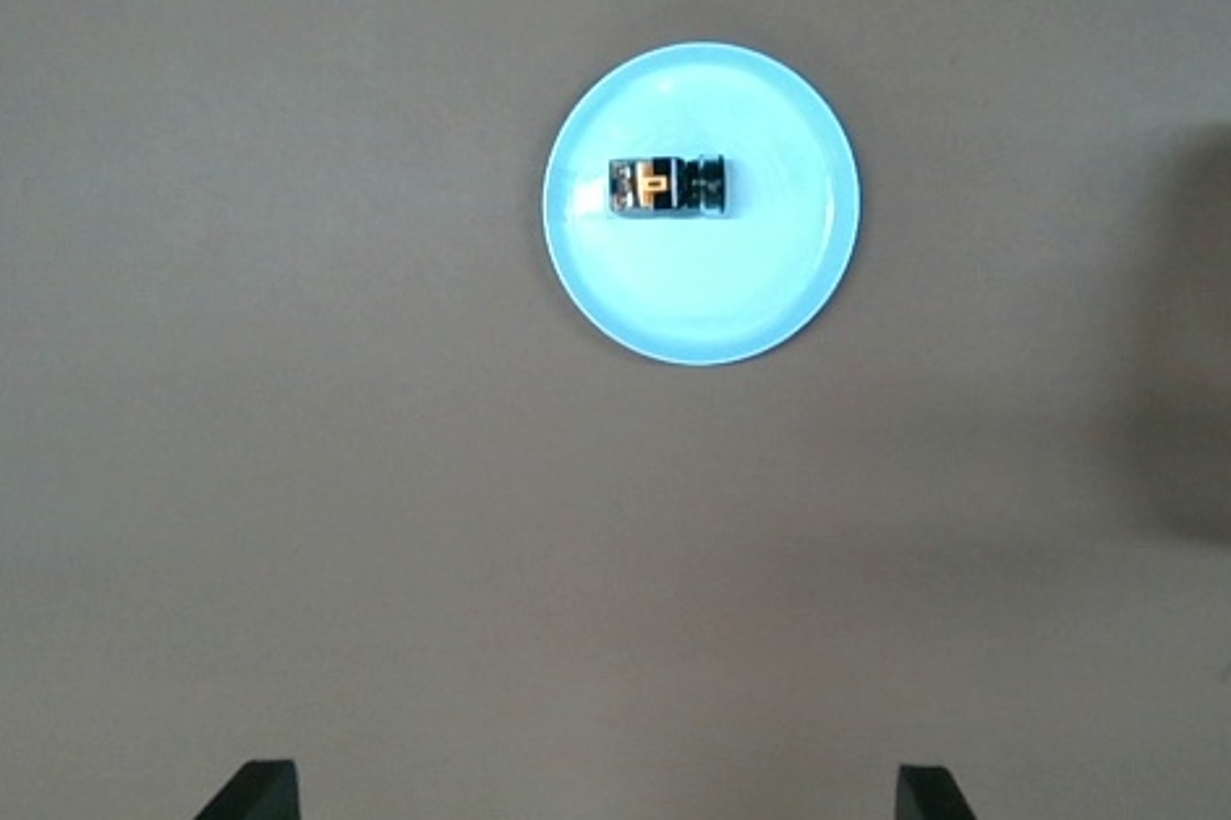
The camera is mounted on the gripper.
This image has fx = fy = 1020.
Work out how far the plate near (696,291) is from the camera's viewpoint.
approx. 0.612 m
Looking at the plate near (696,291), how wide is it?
approx. 0.184 m
